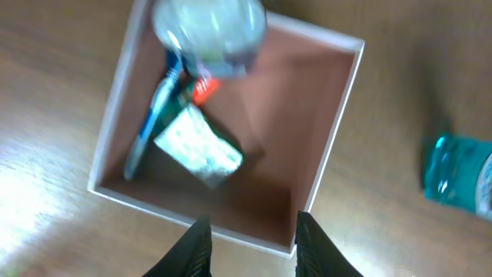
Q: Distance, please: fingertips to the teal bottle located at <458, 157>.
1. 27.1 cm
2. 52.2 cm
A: 1
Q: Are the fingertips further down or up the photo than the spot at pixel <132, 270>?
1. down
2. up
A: 2
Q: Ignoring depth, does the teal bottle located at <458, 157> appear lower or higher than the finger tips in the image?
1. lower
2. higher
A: 2
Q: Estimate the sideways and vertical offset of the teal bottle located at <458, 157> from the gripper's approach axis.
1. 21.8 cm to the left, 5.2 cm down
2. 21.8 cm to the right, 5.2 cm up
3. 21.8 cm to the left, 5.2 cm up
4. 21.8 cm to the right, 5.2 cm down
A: 4
